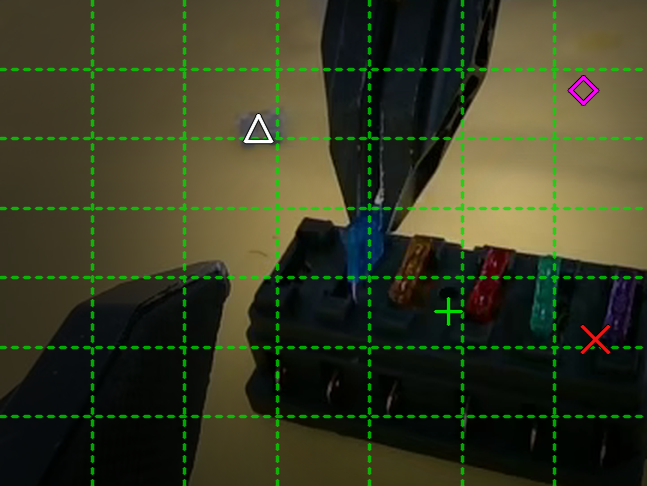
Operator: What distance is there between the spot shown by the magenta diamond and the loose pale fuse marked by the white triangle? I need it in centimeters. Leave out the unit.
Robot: 12.3
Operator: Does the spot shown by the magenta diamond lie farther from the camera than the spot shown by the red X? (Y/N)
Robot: Y.
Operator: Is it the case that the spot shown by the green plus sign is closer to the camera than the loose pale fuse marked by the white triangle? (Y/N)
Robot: Y.
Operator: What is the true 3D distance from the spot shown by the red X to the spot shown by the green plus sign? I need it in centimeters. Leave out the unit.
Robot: 3.2
